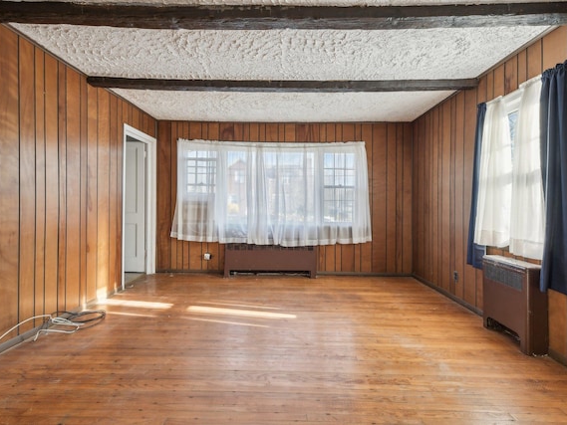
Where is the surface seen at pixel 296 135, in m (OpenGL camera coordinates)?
(0.21, 1.22, -4.70)

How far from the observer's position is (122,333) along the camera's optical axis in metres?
2.57

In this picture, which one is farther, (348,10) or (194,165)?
(194,165)

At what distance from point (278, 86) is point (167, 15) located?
1.35m

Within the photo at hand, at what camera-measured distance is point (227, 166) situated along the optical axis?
463cm

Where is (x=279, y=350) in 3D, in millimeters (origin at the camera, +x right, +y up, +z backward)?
(-30, -1066, -2268)

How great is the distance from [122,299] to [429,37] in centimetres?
408

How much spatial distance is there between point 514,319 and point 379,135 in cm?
317

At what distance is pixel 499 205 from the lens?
2623mm

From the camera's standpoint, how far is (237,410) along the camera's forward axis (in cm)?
161

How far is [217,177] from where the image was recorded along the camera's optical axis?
15.2 ft

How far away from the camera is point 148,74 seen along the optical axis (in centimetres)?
303

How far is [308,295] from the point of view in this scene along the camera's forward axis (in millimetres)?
3726

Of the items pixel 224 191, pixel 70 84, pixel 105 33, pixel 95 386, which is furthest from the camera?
pixel 224 191

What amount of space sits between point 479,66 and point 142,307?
13.8ft

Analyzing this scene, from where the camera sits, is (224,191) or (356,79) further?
(224,191)

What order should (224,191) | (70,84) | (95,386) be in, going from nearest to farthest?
(95,386) → (70,84) → (224,191)

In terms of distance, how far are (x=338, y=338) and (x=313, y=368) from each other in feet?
1.71

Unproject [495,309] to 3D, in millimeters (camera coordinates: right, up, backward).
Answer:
(1841, -839, -2527)

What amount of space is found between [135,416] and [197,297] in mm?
2071

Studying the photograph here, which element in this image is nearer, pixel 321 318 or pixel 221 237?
pixel 321 318

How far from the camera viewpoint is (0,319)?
223cm

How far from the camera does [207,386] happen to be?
1824 millimetres
